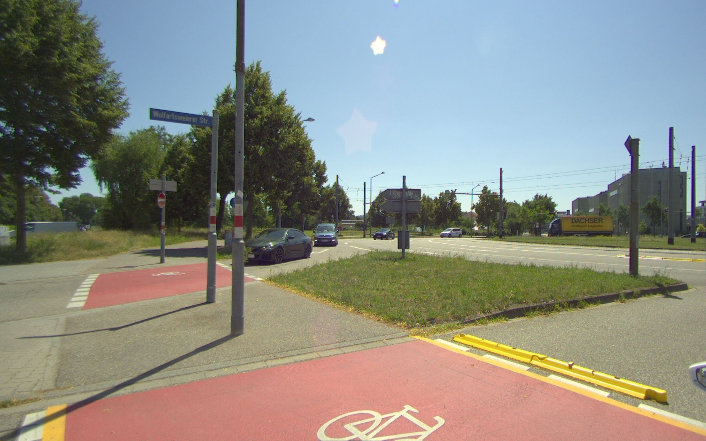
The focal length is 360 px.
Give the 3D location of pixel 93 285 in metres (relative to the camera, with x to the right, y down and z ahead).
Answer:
(-6.28, 1.43, 8.67)

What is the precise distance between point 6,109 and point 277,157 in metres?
12.2

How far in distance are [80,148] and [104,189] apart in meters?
26.2

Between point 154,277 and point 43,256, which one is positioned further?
point 43,256

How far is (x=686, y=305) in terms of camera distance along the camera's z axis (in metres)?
6.86

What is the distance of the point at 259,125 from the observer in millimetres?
5018

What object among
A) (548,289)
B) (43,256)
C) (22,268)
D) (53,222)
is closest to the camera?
(548,289)

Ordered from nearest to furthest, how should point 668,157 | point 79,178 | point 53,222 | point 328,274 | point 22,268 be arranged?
point 328,274 < point 22,268 < point 79,178 < point 668,157 < point 53,222

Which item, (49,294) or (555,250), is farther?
(555,250)

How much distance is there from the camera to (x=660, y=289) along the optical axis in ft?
27.6

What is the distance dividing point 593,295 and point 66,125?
64.9ft

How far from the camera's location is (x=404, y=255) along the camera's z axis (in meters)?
14.4

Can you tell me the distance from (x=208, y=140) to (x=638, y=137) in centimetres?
2035

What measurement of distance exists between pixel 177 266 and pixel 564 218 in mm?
62832

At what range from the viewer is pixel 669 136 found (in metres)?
28.2

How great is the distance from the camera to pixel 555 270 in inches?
388

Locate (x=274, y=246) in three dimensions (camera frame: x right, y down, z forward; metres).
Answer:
(-3.41, 0.95, 15.22)

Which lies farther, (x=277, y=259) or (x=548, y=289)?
(x=277, y=259)

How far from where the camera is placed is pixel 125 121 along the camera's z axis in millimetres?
17554

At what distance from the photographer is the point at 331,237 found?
29091 millimetres

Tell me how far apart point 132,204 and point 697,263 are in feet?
138

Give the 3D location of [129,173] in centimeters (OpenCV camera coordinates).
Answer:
(-2115, -449, 3392)

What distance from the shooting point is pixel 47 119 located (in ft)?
54.4
